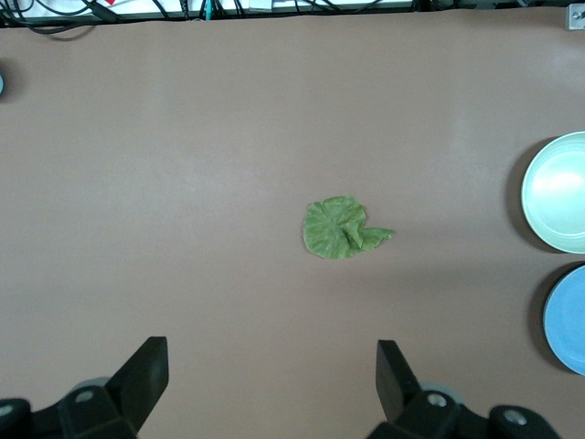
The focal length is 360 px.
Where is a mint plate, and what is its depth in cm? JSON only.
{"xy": [559, 192], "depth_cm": 59.5}
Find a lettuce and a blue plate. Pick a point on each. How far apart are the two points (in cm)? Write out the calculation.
Lettuce: at (340, 229), depth ≈ 61.0 cm
Blue plate: at (567, 320), depth ≈ 60.3 cm
Difference in the image plane ≈ 42.0 cm
Depth difference = 61.0 − 60.3 = 0.7 cm
Total distance = √(difference in the image plane² + depth difference²) = √(42.0² + 0.7²) = 42.0 cm
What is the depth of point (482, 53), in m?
0.596
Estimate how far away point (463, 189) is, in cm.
60.8
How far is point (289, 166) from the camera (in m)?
0.613
